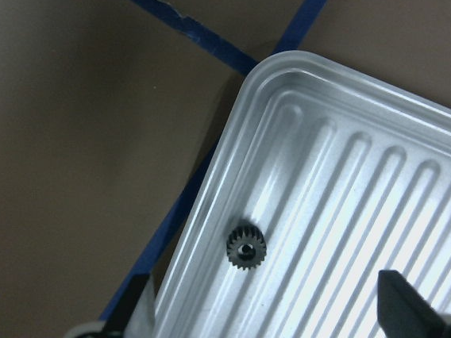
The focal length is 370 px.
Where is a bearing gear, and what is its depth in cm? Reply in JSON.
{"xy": [245, 240], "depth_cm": 19.2}
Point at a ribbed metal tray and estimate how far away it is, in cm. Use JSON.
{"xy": [360, 177], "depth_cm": 19.9}
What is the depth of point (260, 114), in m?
0.195
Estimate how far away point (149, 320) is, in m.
0.119
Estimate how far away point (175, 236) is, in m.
0.210
